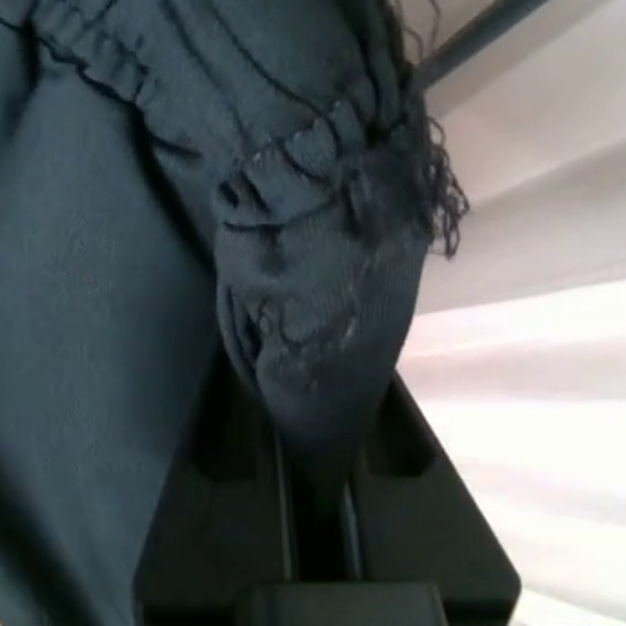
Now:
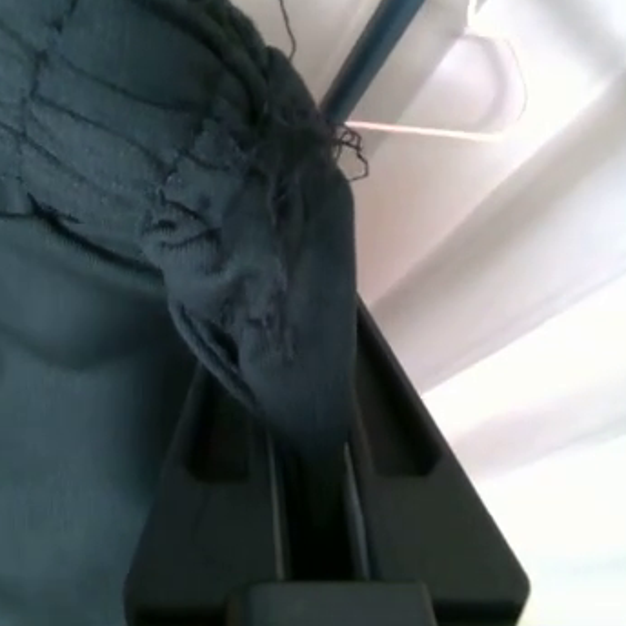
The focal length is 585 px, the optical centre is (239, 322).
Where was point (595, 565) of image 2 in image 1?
[621, 516]
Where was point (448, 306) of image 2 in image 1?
[607, 213]
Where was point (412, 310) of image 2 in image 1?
[560, 205]
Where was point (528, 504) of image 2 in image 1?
[583, 440]
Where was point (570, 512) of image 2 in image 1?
[624, 461]
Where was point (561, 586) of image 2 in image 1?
[572, 522]
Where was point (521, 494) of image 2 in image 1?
[581, 427]
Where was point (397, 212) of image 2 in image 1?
[601, 86]
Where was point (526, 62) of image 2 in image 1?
out of view
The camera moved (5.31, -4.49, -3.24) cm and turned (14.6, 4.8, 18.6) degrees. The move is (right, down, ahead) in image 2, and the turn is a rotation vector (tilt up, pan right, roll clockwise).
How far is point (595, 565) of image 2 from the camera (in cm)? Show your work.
Same point in image 1: (621, 516)
Lens distortion: too large to triangulate
Depth ≈ 76.5 cm
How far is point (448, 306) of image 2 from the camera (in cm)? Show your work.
Same point in image 1: (607, 213)
Lens distortion: too large to triangulate
Depth ≈ 66.4 cm
